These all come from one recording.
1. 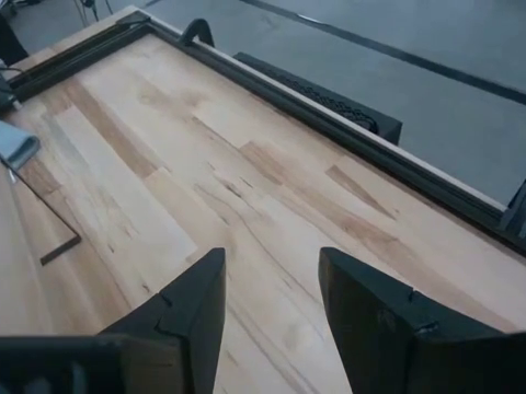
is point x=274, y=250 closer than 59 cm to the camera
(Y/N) Y
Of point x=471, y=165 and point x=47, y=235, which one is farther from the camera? Point x=471, y=165
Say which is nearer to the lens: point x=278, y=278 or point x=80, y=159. Point x=278, y=278
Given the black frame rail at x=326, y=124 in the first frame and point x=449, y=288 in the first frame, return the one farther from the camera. The black frame rail at x=326, y=124 in the first frame
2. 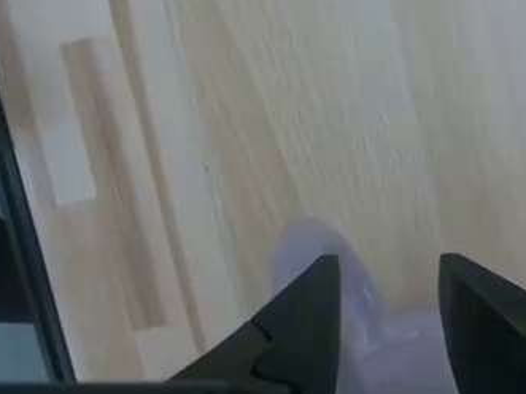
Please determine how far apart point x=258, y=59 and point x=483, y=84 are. 8.8 cm
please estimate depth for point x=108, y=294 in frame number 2 39.6 cm
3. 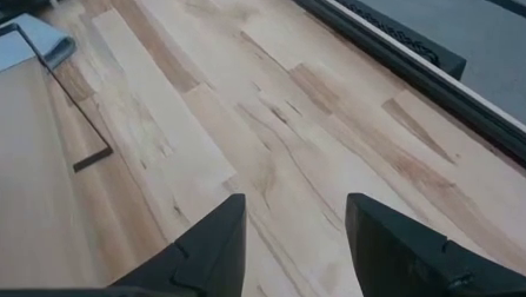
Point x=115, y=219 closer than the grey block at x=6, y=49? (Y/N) Y
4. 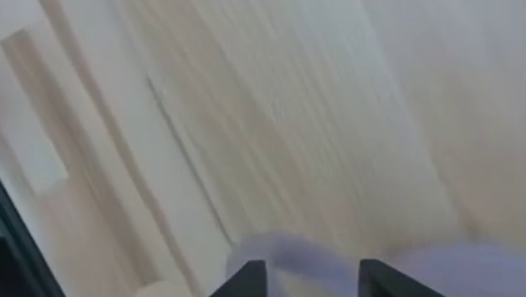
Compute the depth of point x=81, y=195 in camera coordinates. 36.5 cm
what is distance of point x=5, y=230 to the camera 37.5 cm
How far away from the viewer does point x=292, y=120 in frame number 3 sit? 44.6 cm
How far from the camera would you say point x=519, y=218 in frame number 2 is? 18.6 cm
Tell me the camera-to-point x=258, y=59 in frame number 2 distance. 20.4 cm
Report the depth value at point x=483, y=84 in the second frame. 18.4 cm
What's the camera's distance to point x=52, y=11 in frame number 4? 35.6 cm
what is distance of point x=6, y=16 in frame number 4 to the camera 36.1 cm
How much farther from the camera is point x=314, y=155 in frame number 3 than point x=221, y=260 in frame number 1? 31.8 cm
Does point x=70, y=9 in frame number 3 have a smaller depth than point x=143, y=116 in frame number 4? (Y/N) N
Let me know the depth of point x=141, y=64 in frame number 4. 35.2 cm
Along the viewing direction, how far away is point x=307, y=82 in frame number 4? 19.1 cm
